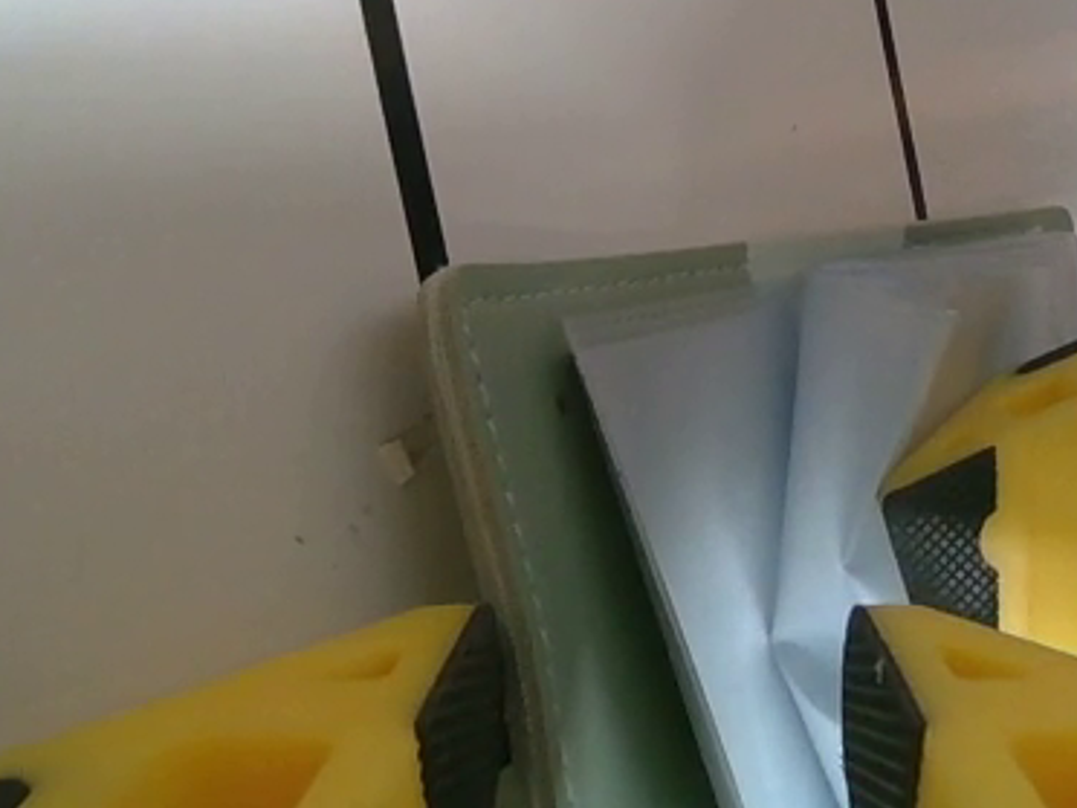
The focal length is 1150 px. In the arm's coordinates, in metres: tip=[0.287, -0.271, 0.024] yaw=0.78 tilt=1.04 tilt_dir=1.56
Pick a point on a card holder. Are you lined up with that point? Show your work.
Card holder: pixel (519, 540)
Going straight down, the gripper lands at: (518, 637)
Error right in the picture ≈ 0.001 m
Error up in the picture ≈ 0.009 m
Picture right, in the arm's axes = (cos(yaw), sin(yaw)) = (cos(0.78), sin(0.78)) = (0.711, 0.703)
Picture up, in the arm's axes = (-sin(yaw), cos(yaw)) = (-0.703, 0.711)
Move = error right × picture right + error up × picture up = 0.001 × (0.711, 0.703) + 0.009 × (-0.703, 0.711) = (-0.006, 0.007) m
Goal = tip + move = (0.287, -0.271) + (-0.006, 0.007) = (0.281, -0.264) m
Length of the move = √((-0.006)² + 0.007²) = 0.009 m
Lined up (within 0.02 m)? 0.009 < 0.02, so yes
